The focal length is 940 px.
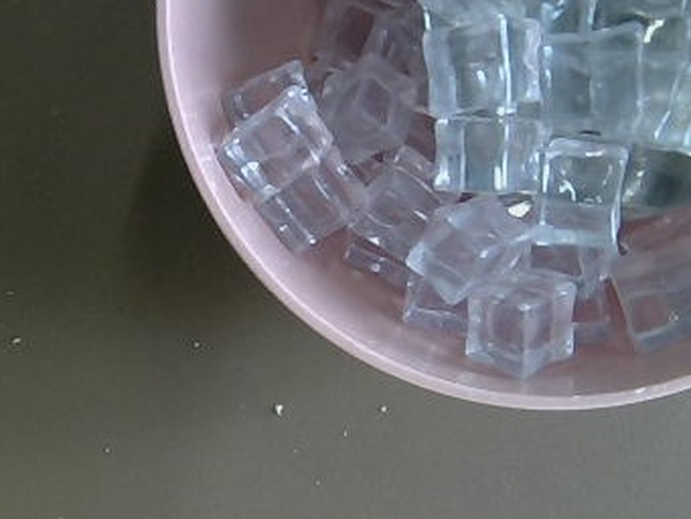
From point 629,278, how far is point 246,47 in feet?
0.43

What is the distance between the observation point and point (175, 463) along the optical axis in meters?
0.34

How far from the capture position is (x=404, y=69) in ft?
0.93

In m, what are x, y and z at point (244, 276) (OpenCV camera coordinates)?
(-0.037, 0.006, 0.338)

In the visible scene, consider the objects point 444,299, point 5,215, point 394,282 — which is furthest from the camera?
point 5,215

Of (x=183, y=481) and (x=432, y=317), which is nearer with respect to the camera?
(x=432, y=317)

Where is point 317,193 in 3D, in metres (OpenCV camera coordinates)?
(-0.008, -0.019, 0.278)

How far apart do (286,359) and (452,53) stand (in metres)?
0.13

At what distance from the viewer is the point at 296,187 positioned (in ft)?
0.90

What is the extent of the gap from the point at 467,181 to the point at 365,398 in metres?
0.11

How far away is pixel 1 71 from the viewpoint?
1.092 ft

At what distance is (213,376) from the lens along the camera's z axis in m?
0.34

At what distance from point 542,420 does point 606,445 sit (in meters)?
0.03

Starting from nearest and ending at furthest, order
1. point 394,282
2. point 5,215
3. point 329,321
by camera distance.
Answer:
point 329,321 → point 394,282 → point 5,215

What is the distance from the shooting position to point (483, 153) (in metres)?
0.26

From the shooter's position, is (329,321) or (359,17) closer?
(329,321)

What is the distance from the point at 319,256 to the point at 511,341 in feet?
0.21

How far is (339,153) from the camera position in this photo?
28.4cm

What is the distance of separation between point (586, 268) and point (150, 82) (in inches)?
6.52

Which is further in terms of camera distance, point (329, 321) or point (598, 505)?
point (598, 505)

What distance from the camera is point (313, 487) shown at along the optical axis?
33.9 cm

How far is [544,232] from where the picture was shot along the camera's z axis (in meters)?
0.26

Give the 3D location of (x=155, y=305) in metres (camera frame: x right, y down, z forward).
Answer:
(-0.069, 0.016, 0.335)
